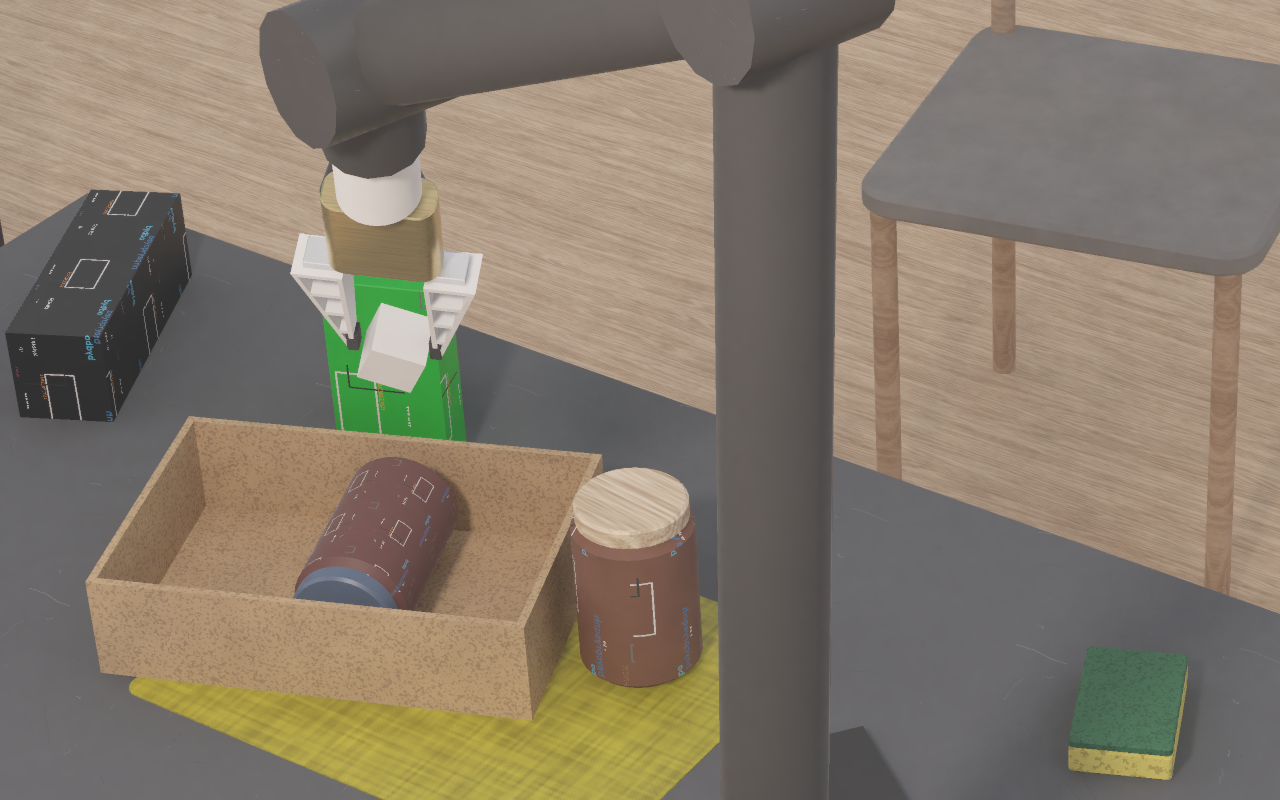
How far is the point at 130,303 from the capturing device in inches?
107.19

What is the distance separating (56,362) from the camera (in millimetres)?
2677

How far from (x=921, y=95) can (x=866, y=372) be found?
2.301 ft

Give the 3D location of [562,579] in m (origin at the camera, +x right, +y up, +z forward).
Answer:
(-0.051, -0.119, 2.414)

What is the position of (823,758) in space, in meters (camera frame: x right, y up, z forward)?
(0.097, -0.189, 1.924)

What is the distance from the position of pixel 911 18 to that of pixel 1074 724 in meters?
2.990

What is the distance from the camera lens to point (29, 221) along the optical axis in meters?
4.845

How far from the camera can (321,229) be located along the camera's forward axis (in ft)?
15.692

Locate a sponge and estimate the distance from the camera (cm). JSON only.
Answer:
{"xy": [1128, 713], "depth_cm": 230.1}

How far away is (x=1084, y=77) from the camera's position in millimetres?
4051

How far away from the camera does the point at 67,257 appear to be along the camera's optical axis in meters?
2.755

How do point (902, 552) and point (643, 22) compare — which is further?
point (902, 552)

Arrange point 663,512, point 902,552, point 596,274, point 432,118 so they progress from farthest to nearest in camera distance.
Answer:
point 432,118
point 596,274
point 902,552
point 663,512

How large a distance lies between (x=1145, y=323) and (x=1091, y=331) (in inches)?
2.70

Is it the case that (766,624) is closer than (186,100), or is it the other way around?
(766,624)

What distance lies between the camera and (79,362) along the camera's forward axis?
267.3 centimetres

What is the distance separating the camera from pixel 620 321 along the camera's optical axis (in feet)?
14.926

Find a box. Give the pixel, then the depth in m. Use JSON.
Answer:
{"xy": [99, 306], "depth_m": 2.692}

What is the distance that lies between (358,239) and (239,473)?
0.574m
